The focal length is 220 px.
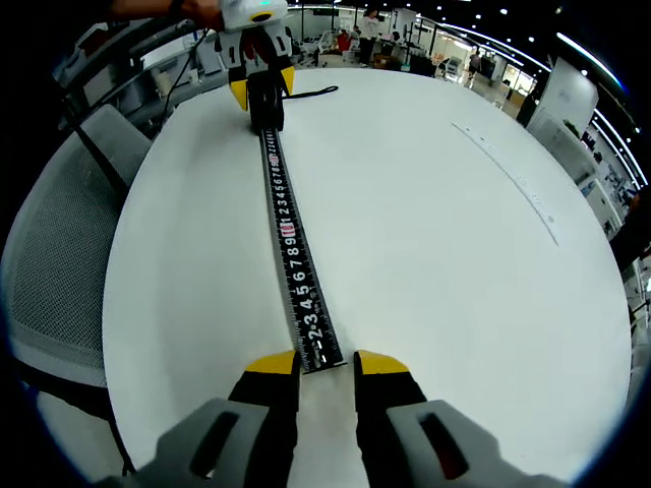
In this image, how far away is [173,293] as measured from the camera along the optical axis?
141mm

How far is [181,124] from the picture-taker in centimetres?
30.4

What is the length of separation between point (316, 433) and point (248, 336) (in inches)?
3.18

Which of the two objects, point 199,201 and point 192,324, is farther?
point 199,201

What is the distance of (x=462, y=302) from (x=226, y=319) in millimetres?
181

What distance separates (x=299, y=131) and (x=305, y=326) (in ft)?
0.816

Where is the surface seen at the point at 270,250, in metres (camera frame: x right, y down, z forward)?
(-0.047, -0.001, 0.165)

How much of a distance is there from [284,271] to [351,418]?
0.373 feet

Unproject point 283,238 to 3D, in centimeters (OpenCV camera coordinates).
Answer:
(-3.4, -1.0, 15.7)

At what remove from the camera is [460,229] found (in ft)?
0.602

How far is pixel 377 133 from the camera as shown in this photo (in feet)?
0.862

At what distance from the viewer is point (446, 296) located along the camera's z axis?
0.149 metres

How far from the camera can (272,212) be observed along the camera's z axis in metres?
0.179

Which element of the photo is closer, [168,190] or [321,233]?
[321,233]

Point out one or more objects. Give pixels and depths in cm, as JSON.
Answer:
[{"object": "blade", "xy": [290, 245], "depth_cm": 15.5}]

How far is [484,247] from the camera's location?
17.4cm

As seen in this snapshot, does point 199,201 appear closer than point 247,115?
Yes

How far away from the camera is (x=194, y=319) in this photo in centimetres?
13.3
